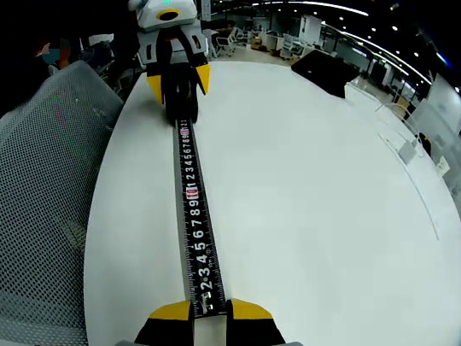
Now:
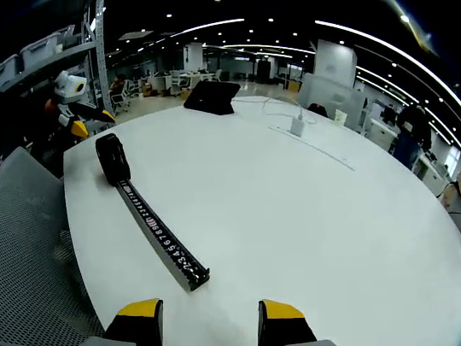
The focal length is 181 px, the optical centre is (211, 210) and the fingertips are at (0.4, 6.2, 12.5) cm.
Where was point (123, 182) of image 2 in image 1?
[184, 122]
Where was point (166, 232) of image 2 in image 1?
[203, 214]
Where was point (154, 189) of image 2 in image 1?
[214, 139]
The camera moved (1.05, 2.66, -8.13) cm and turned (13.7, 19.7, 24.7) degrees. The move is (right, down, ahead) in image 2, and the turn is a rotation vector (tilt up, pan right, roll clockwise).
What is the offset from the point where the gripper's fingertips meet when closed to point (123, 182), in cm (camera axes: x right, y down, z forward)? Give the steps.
In image 1: (184, 122)
Lens distortion: too large to triangulate
Depth ~ 29.2 cm
Right of the camera ~ -15.6 cm
Down from the camera ~ -5.0 cm
Offset = (right, down, depth) - fingertips = (-15.6, -5.0, 29.2) - (0.4, 6.2, 12.5) = (-16.0, -11.2, 16.7) cm
Is that point where the fingertips would close? no
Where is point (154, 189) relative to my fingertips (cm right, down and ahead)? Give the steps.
In image 1: (214, 139)
Lens distortion: too large to triangulate
Depth ~ 29.0 cm
Right of the camera ~ -9.5 cm
Down from the camera ~ -3.6 cm
Offset = (right, down, depth) - fingertips = (-9.5, -3.6, 29.0) - (0.4, 6.2, 12.5) = (-9.9, -9.8, 16.5) cm
Is that point where the fingertips would close? no
